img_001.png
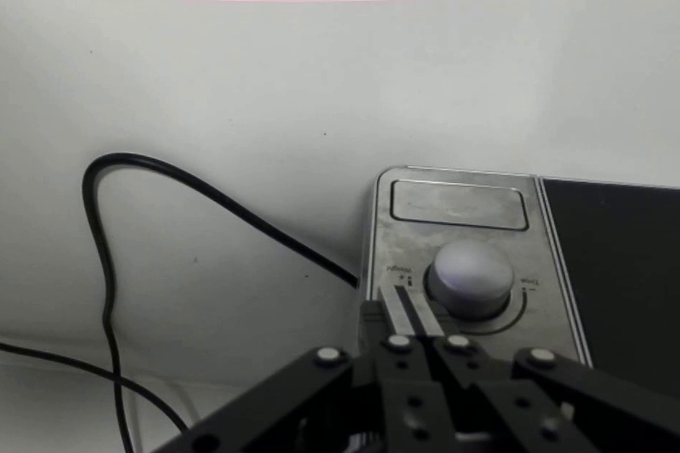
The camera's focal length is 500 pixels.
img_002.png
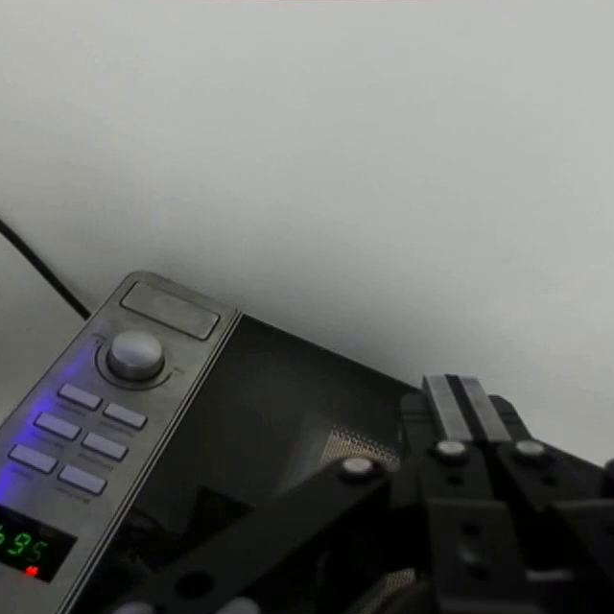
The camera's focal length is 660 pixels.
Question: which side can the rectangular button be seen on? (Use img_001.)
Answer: Right.

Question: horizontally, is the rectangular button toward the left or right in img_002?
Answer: Left.

